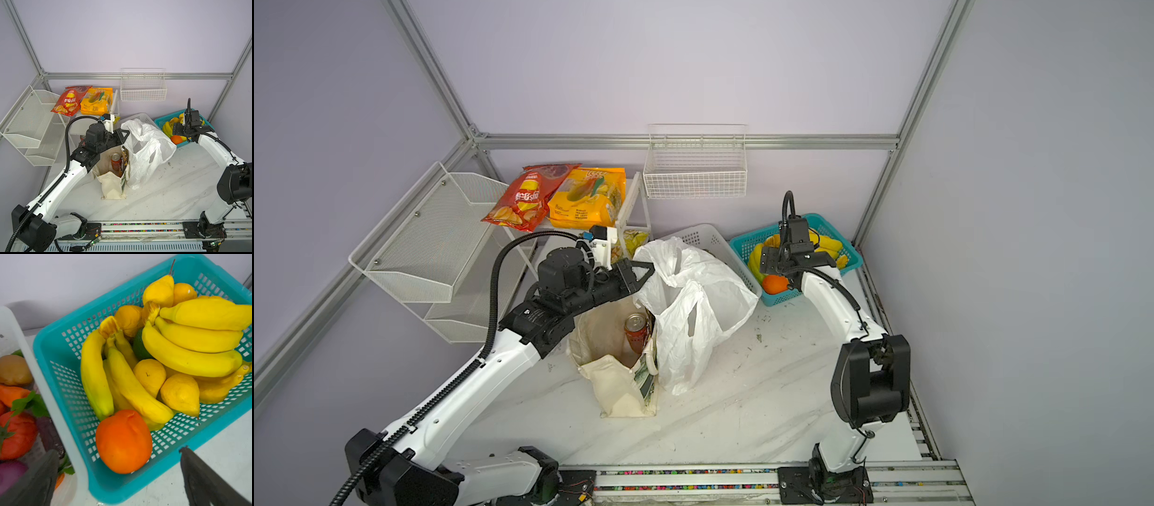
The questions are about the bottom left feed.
* **the teal basket at <45, 344> depth along approach from the jaw tips:** 18 cm
* **the teal basket at <45, 344> horizontal side vs hand:** Left
* **fingertip-to-bananas at <191, 339> distance:** 17 cm
